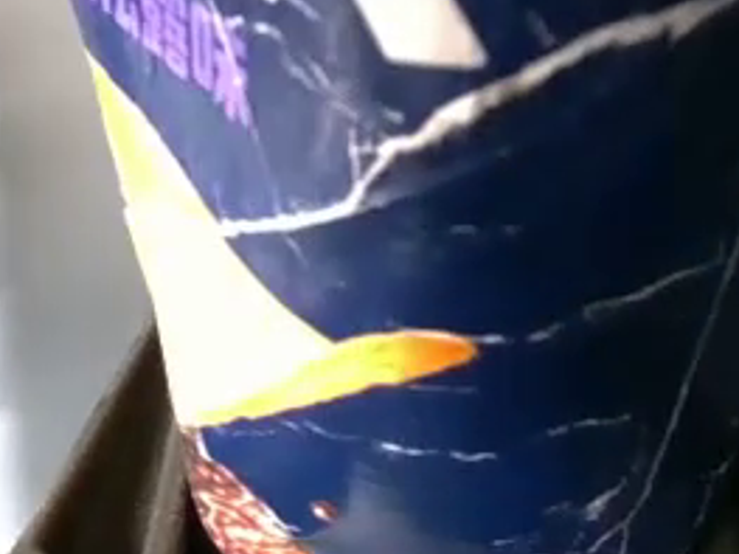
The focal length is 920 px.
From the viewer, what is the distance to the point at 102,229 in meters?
0.289

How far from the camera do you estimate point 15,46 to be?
370 millimetres

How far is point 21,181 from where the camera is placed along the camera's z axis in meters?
0.309

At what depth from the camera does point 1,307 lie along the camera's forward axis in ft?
0.879

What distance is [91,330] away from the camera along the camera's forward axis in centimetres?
26.0

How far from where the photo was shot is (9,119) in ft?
1.100
